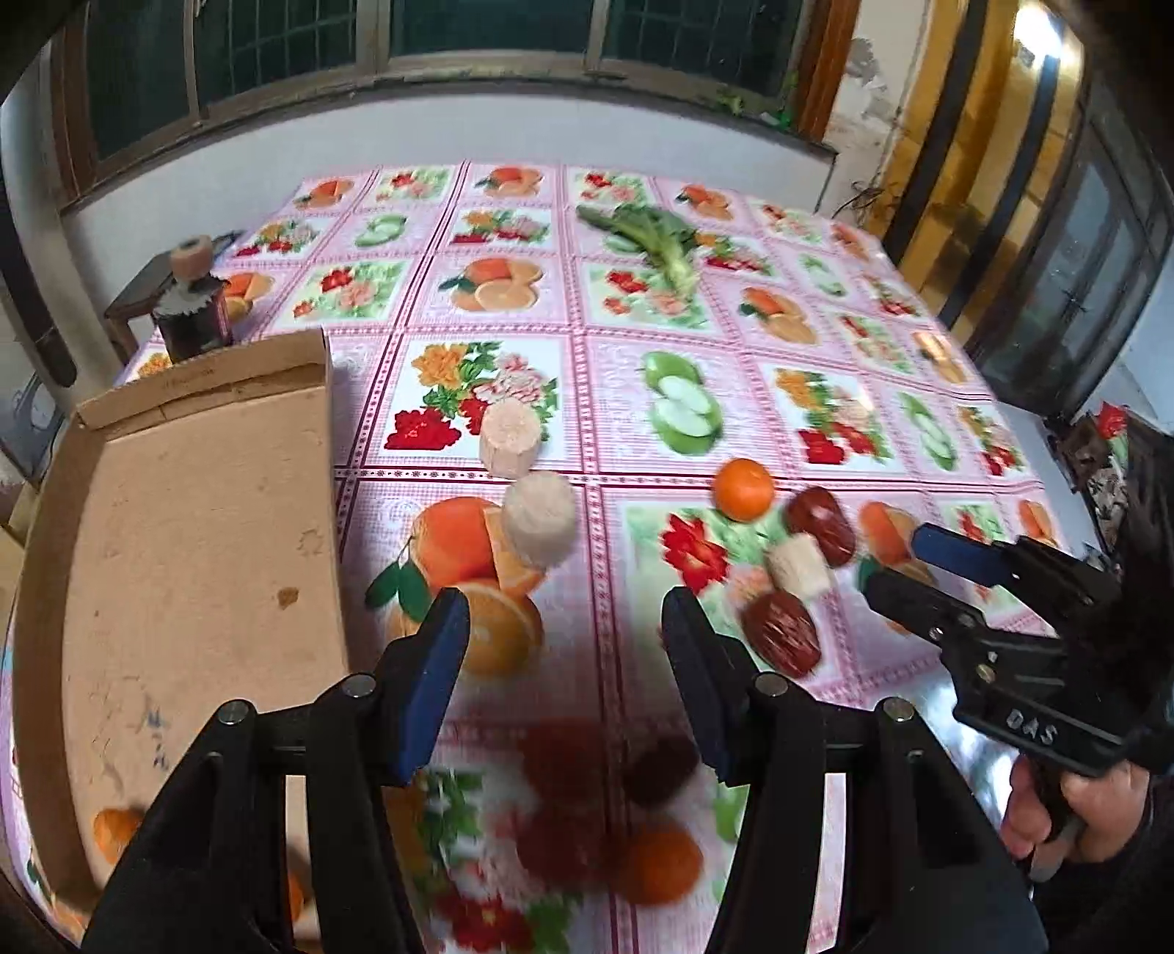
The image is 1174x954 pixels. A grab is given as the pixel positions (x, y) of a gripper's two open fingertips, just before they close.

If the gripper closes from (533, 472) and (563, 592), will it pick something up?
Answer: Yes

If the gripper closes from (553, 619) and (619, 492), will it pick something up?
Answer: No

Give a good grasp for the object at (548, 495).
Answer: [[481, 521], [594, 534]]

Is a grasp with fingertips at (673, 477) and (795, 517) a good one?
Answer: No

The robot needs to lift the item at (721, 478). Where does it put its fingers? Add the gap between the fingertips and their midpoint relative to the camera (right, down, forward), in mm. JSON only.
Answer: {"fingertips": [[715, 462], [765, 533]], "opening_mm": 48, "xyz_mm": [92, 8, 225]}

